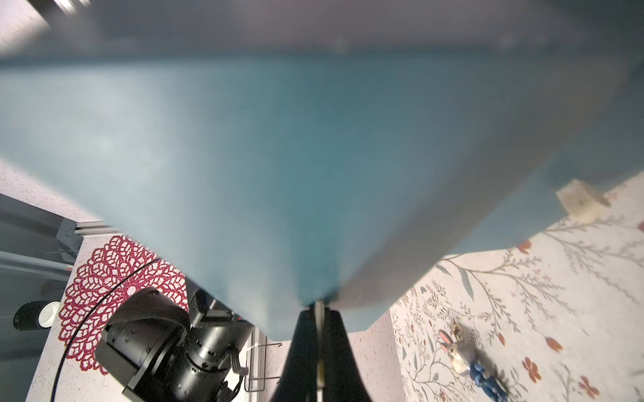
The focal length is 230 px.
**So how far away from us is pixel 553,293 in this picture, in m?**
It's about 0.181 m away.

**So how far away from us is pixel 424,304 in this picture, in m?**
It's about 0.398 m away.

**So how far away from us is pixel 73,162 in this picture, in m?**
It's about 0.040 m away.

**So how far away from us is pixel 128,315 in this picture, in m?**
It's about 0.226 m away.

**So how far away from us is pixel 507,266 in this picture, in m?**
It's about 0.222 m away.

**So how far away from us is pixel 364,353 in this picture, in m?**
It's about 0.629 m away.

